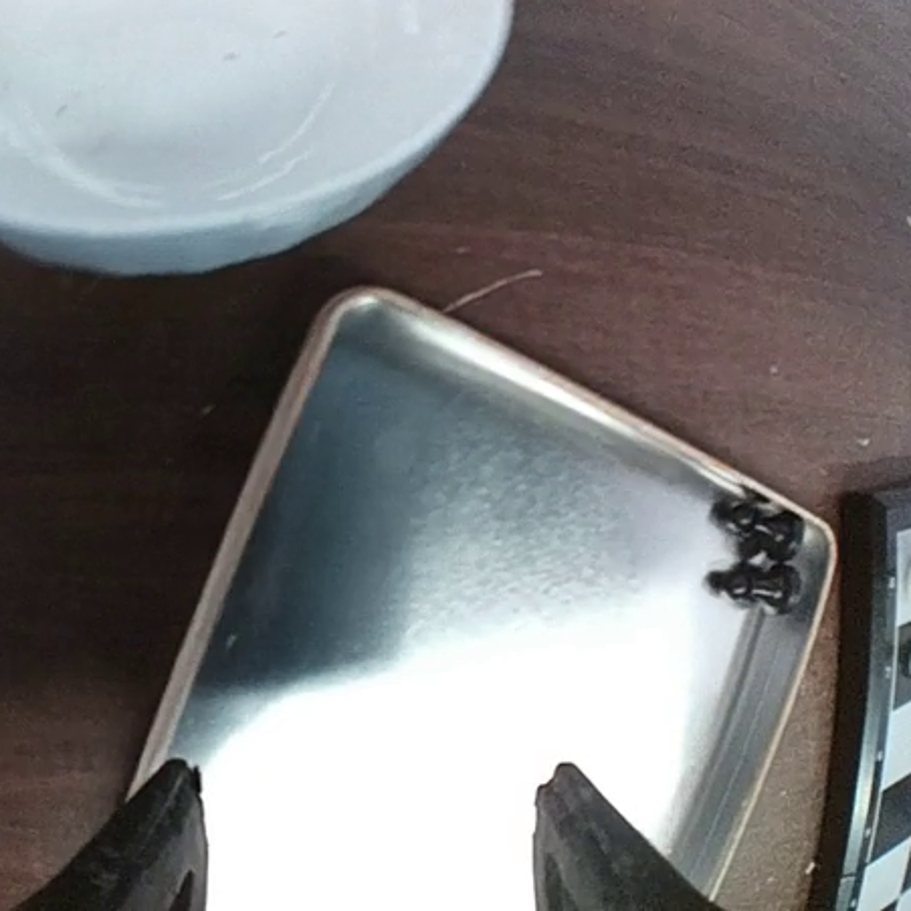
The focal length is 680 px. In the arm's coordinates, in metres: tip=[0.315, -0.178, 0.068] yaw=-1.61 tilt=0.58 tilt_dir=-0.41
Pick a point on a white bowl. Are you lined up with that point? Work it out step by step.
White bowl: at (128, 108)
Spot straight below the gripper: (312, 701)
Gap right in the image ≈ -0.048 m
Gap up in the image ≈ 0.138 m
Image right, in the arm's axes = (cos(yaw), sin(yaw)) = (cos(-1.61), sin(-1.61)) = (-0.039, -0.999)
Image up, in the arm's axes = (-sin(yaw), cos(yaw)) = (0.999, -0.039)
Move = gap right · image right + gap up · image up = -0.048 · (-0.039, -0.999) + 0.138 · (0.999, -0.039) = (0.140, 0.043) m
Goal = tip + move = (0.315, -0.178) + (0.140, 0.043) = (0.455, -0.135) m
Length of the move = √(0.140² + 0.043²) = 0.146 m
Lined up (within 0.02 m)? 0.146 ≥ 0.02, so no
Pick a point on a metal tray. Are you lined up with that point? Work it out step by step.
Metal tray: at (455, 602)
Spot straight below the gripper: (312, 701)
Gap right in the image ≈ 0.034 m
Gap up in the image ≈ 0.022 m
Image right, in the arm's axes = (cos(yaw), sin(yaw)) = (cos(-1.61), sin(-1.61)) = (-0.039, -0.999)
Image up, in the arm's axes = (-sin(yaw), cos(yaw)) = (0.999, -0.039)
Move = gap right · image right + gap up · image up = 0.034 · (-0.039, -0.999) + 0.022 · (0.999, -0.039) = (0.021, -0.035) m
Goal = tip + move = (0.315, -0.178) + (0.021, -0.035) = (0.336, -0.213) m
Length of the move = √(0.021² + (-0.035)²) = 0.041 m
Lined up (within 0.02 m)? 0.041 ≥ 0.02, so no
